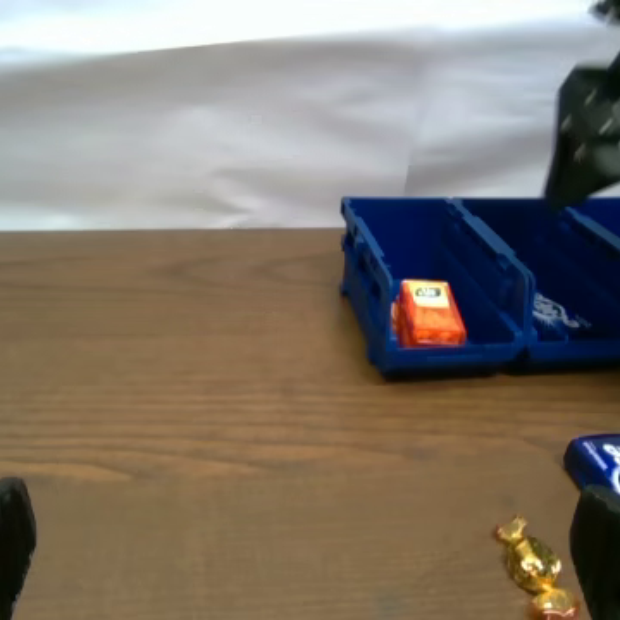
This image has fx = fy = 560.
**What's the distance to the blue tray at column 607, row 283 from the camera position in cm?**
42.8

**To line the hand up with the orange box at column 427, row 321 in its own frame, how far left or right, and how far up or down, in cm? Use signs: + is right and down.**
(7.7, 10.6)

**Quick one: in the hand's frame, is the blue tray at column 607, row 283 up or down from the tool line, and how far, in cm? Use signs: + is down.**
9.8

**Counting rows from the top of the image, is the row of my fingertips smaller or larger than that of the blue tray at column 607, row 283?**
Larger.

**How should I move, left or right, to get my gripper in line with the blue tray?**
right

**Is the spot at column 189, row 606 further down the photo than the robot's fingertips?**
Yep.

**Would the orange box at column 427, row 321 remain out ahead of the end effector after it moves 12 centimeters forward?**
Yep.

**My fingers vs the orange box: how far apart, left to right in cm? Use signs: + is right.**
7.7

